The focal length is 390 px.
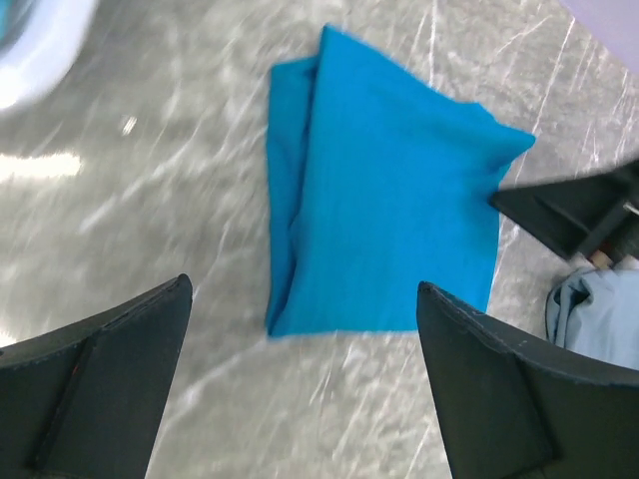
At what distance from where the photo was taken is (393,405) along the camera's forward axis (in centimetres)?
37.2

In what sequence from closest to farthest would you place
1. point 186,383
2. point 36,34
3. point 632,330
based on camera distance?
point 36,34, point 186,383, point 632,330

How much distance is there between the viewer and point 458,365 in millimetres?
104

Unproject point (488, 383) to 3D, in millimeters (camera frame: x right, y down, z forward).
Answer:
(38, 31, 86)

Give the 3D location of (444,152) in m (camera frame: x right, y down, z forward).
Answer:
(0.112, -0.079, 0.344)

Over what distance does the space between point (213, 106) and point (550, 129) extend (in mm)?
411

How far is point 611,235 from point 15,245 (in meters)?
0.371

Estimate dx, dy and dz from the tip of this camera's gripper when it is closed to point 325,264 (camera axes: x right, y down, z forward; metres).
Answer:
(0.012, 0.000, 0.149)

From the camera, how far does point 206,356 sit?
26.9cm

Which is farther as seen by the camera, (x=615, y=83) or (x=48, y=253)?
(x=615, y=83)

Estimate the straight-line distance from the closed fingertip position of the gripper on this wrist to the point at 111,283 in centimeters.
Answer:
14.5

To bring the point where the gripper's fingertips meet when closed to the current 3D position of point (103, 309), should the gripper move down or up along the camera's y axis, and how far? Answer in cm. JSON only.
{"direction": "down", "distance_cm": 2.3}

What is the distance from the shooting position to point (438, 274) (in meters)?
0.360

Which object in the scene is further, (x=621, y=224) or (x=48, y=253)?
(x=621, y=224)

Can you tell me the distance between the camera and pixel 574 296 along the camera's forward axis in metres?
0.487

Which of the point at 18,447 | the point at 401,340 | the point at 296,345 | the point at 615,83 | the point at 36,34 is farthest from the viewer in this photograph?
the point at 615,83

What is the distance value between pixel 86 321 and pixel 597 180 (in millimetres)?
302

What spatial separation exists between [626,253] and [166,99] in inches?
12.57

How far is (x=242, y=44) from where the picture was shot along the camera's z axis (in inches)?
10.20

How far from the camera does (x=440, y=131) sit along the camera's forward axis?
13.09 inches

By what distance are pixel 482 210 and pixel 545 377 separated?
33.4cm

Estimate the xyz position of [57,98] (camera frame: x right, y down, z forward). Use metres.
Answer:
(-0.141, -0.078, 0.209)

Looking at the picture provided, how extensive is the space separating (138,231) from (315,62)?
0.559 feet

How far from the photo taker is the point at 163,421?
0.258m

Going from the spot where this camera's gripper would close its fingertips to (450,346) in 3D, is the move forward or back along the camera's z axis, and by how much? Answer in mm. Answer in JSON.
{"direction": "back", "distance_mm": 39}

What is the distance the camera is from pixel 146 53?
0.754 feet

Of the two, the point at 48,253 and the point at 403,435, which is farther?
the point at 403,435
